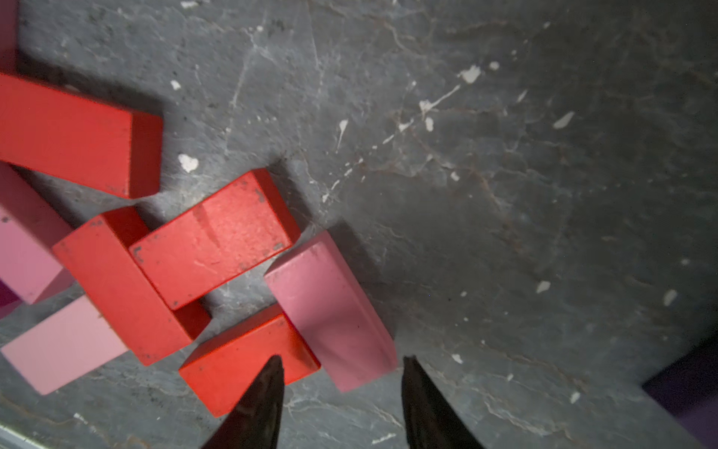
gripper-frame offset to the pink block located at (330, 307) = Left 7 millimetres; up 17 millimetres; forward 12 millimetres.
